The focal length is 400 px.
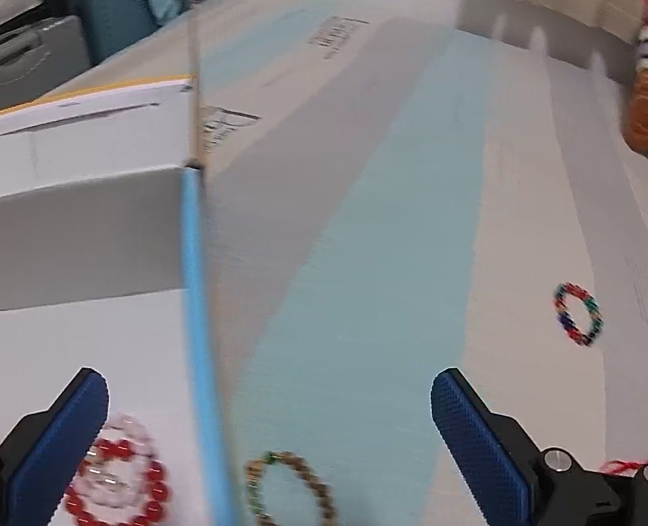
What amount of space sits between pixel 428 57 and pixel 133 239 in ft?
2.623

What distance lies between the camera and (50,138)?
15.80 inches

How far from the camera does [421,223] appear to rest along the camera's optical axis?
0.416 meters

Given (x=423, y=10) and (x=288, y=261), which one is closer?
(x=288, y=261)

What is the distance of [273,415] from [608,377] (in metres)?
0.300

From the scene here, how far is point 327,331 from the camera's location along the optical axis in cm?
31.1

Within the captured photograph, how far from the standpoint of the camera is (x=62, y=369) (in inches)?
10.22

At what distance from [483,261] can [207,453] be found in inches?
13.03

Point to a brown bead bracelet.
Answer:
(297,495)

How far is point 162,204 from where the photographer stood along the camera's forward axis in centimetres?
26.3

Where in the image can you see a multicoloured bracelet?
[577, 313]

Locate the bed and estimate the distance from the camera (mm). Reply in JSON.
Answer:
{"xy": [394, 230], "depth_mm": 405}

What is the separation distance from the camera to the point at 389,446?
0.817 ft

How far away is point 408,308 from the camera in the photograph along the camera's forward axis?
33.2 centimetres

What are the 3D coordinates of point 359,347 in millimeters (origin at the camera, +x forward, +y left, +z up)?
(303, -28, -64)

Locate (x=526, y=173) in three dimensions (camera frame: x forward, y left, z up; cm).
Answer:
(52.6, -30.0, 12.9)

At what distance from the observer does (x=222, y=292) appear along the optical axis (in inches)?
12.94

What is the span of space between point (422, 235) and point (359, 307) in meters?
0.121

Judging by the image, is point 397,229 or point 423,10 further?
point 423,10

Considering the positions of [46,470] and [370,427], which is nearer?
[46,470]
